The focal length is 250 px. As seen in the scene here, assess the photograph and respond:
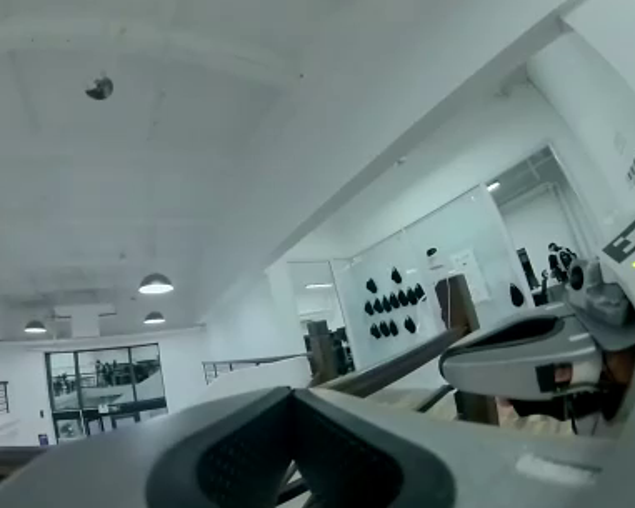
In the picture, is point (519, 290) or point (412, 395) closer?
point (519, 290)

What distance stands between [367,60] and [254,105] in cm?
135.6

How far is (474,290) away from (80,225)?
210.83 inches

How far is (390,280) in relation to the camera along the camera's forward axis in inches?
153.36

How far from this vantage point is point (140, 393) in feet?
14.24

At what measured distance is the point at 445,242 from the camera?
3233mm

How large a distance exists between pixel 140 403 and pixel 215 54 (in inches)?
254.73

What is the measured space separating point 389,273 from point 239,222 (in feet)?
7.87

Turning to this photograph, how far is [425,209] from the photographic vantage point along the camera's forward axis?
3.41 m

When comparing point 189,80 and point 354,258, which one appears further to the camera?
point 354,258

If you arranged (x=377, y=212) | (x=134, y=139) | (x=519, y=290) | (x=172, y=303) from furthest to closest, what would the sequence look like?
(x=172, y=303) → (x=377, y=212) → (x=519, y=290) → (x=134, y=139)

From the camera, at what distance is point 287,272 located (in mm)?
3522

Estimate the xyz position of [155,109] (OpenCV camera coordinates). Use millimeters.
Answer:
(-1561, -1472, 2006)

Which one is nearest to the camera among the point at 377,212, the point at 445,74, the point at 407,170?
the point at 445,74

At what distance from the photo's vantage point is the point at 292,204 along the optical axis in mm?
2323

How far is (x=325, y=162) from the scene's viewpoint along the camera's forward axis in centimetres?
196.4

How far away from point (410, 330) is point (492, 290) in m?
1.31

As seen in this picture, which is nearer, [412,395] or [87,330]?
[412,395]

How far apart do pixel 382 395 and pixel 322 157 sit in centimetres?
347.3

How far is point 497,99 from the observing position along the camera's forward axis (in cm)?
252.0

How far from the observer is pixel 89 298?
3939 millimetres

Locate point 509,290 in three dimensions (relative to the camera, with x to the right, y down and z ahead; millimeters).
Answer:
(2249, 402, 2592)

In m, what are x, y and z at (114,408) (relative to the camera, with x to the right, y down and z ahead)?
(-4.449, 3.458, 3.938)
